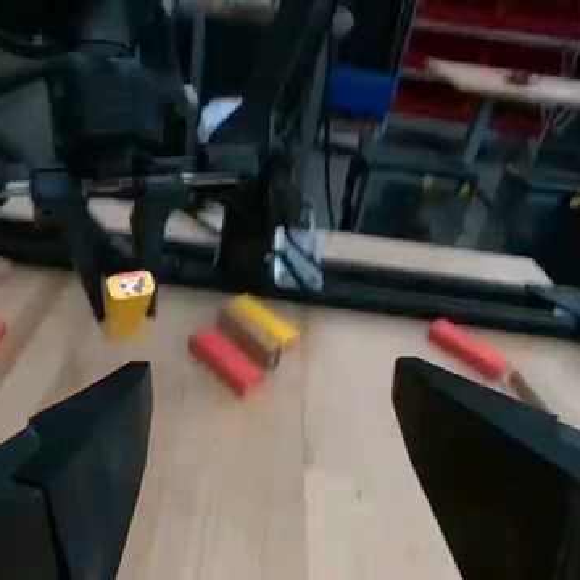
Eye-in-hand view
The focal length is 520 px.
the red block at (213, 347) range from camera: 17.4 inches
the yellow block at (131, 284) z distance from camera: 11.1 inches
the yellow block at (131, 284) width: 0.9 inches
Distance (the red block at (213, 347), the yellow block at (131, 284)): 6.8 inches
